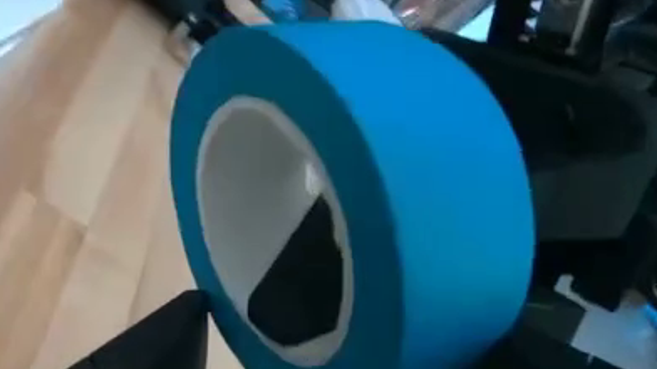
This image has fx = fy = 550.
> Say how far the tool tip is from the blue tape roll at pixel (384, 109). Measure in cm. A rough figure will do. Leave out the unit.
6
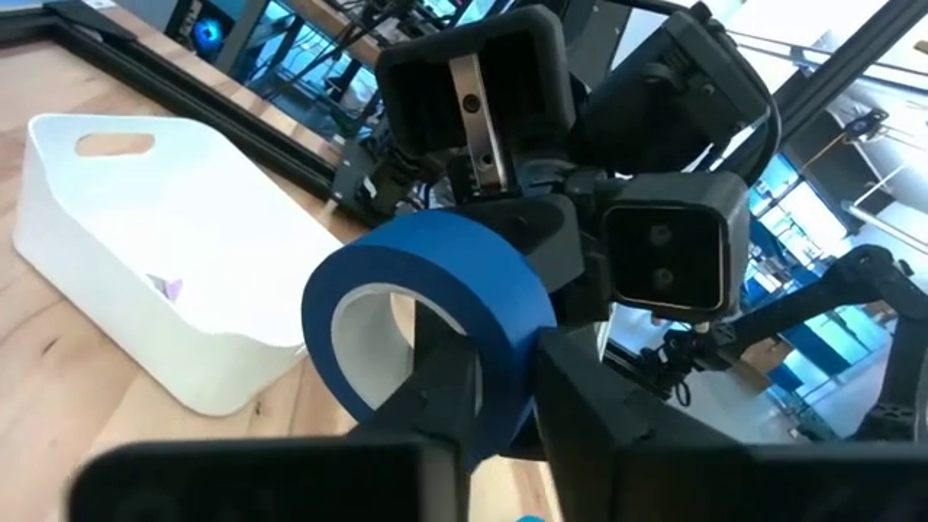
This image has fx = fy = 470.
> Say how far the tool tip is from the white bin at pixel (168, 216). Measure in cm. A rough figure will do. Leave out the unit.
37
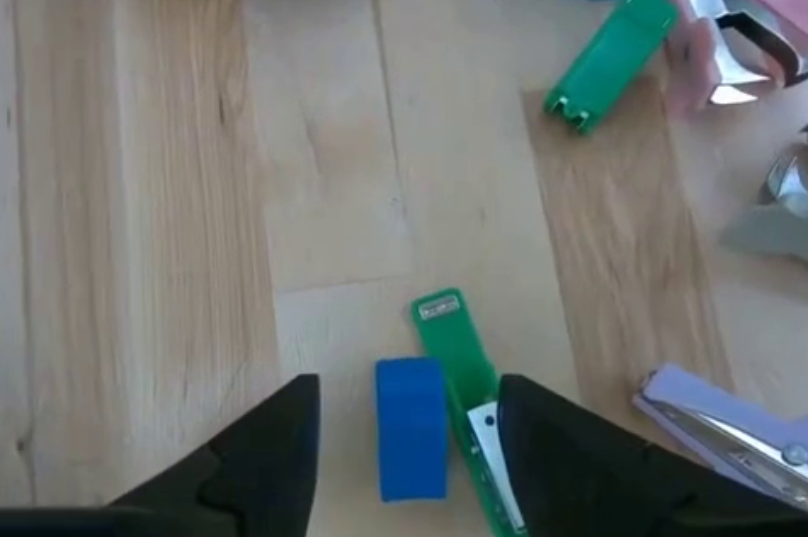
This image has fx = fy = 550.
> Say how far the tool tip is from the blue tape roll at pixel (410, 383). Measure in cm. A rough figure will do. Leave out the unit.
4
